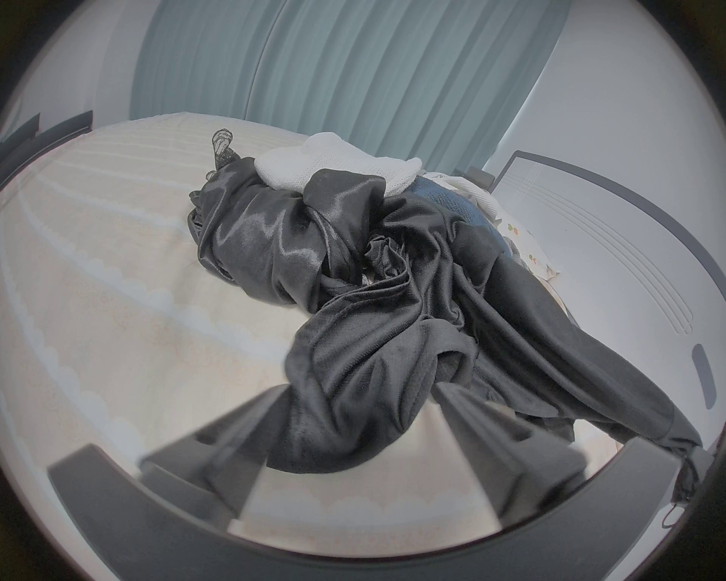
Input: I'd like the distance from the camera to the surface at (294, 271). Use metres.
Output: approx. 0.110m
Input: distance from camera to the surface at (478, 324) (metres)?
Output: approx. 0.151m
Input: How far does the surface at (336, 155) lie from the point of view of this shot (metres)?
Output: approx. 0.156m
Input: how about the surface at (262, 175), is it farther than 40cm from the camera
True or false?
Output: false
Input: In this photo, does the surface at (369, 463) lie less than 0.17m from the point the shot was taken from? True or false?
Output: true
